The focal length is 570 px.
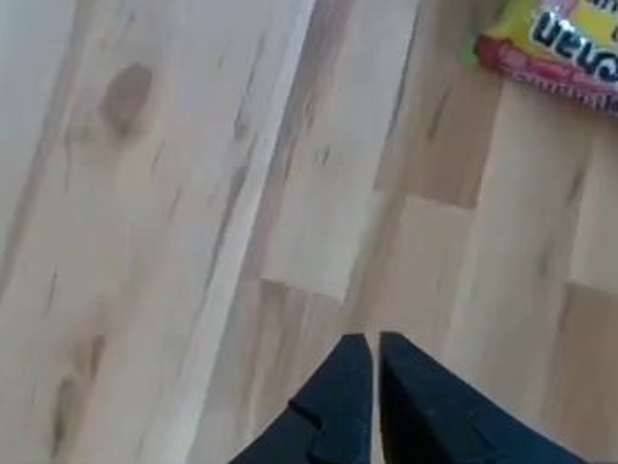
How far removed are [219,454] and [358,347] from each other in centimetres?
15.0

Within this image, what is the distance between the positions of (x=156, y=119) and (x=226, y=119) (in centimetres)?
2.9

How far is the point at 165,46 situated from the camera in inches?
9.69

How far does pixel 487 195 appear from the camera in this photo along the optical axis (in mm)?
239

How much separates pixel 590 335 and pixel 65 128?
235 mm

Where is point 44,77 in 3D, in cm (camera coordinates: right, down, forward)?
(-11.1, -6.4, 24.3)

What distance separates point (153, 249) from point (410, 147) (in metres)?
0.115

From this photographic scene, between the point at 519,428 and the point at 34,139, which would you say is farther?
the point at 34,139

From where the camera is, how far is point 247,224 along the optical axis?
235 mm

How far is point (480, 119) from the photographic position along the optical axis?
24.4 cm

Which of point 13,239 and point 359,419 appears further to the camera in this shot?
point 13,239

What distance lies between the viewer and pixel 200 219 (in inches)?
9.27

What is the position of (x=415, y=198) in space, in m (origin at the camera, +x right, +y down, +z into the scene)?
(0.045, -0.014, 0.238)

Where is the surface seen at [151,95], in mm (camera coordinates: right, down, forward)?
(-66, -57, 243)

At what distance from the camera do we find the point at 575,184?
0.240 m

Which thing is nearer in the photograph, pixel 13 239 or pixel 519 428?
pixel 519 428

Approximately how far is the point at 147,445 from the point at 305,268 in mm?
94

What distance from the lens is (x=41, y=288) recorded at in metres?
0.230

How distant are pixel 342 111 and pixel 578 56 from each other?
3.71 inches

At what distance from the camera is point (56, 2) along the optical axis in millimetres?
248

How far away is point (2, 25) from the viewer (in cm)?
24.6
